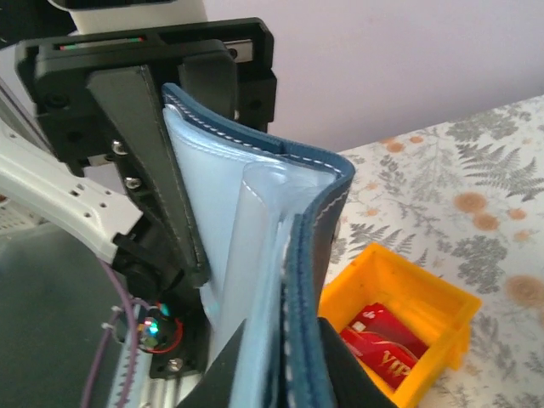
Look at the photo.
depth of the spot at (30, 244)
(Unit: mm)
Approx. 717 mm
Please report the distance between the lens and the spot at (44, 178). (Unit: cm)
Approx. 37.5 cm
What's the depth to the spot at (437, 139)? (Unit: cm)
Approx. 60.5 cm
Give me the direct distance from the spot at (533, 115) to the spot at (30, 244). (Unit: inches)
Approx. 36.8 in
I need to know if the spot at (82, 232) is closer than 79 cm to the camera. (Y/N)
Y
